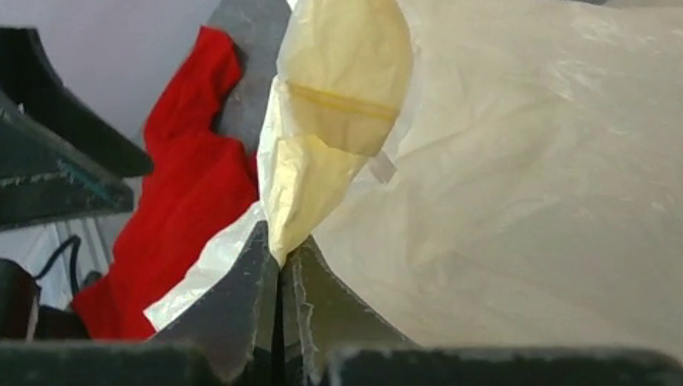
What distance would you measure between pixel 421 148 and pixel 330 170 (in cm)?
7.0

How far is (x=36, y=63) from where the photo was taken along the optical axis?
1.214ft

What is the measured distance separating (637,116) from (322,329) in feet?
0.463

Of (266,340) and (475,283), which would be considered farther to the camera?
(475,283)

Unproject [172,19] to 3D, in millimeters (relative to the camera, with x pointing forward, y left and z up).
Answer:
(769, 216, 223)

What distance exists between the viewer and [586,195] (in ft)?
0.613

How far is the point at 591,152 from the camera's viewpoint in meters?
0.188

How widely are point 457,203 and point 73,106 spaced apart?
0.287 meters

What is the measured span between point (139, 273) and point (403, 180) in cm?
40.3

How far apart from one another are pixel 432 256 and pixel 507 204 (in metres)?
0.027

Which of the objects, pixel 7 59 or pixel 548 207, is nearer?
pixel 548 207

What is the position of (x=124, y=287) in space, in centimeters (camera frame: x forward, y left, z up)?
(54.7, 19.6, -8.5)

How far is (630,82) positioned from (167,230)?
397mm

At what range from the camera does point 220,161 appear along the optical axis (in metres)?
0.495

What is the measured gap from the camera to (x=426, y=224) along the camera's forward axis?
18.7cm

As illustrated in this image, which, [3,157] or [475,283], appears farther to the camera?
[3,157]

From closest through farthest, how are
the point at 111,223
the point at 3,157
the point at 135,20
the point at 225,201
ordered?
the point at 3,157 → the point at 225,201 → the point at 111,223 → the point at 135,20

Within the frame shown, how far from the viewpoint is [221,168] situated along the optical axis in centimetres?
48.7

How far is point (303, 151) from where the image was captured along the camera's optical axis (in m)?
0.119

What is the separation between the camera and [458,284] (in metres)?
0.185

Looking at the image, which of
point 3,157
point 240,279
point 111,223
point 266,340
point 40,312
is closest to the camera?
point 266,340

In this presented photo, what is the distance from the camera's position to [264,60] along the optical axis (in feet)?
1.890

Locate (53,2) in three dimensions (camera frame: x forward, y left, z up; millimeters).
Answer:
(692, 339, 225)
